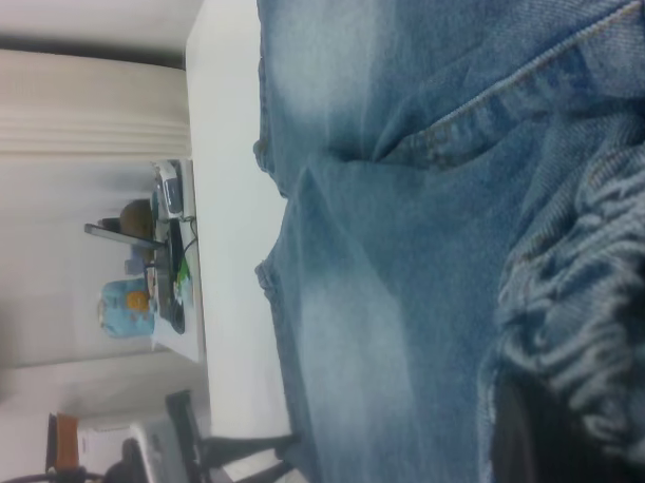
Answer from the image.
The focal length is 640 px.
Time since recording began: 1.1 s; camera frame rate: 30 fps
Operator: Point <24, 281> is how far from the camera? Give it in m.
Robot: 2.9m.
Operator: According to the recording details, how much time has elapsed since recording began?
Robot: 1.1 s
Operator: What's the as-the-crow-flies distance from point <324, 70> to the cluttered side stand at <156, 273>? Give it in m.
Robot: 2.0m.
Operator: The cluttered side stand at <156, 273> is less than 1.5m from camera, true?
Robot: No.
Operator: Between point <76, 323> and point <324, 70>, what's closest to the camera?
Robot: Point <324, 70>.
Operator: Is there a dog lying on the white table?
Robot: No, there is no dog on the white table.
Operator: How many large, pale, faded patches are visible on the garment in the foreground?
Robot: There are two large, pale, faded patches on the garment.
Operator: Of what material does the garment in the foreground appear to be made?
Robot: Blue denim
